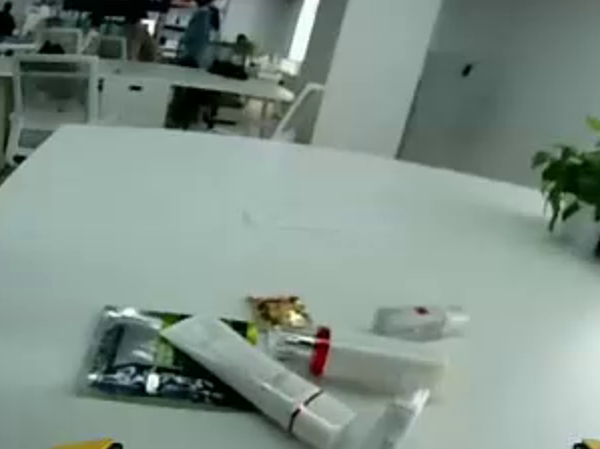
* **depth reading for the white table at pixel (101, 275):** 455 mm.
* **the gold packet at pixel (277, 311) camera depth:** 462 mm.
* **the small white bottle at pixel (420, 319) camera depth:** 457 mm.
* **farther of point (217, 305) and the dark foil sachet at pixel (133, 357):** Point (217, 305).
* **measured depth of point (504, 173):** 2942 mm.
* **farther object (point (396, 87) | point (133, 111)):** Point (396, 87).
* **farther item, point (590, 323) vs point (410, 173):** Point (410, 173).
